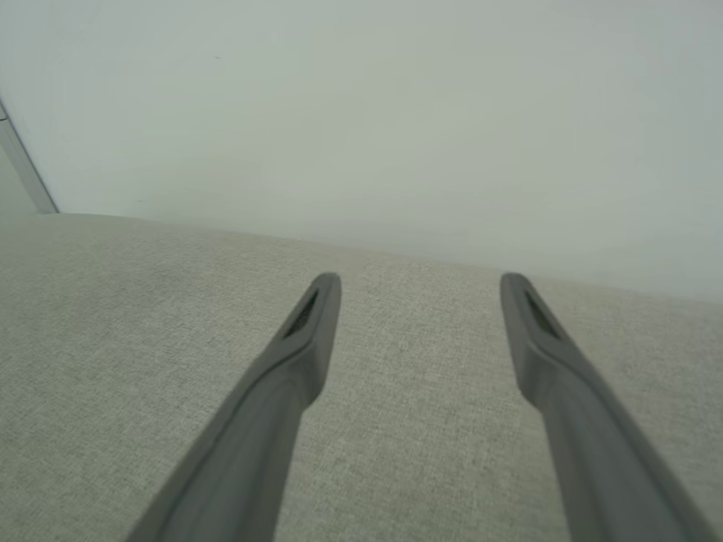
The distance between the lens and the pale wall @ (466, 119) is 43.1 centimeters.
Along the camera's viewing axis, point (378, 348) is 25.2 centimeters out.
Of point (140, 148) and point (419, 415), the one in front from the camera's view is point (419, 415).
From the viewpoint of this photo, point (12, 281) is 38.8 centimeters away.
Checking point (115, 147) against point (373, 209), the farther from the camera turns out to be point (115, 147).
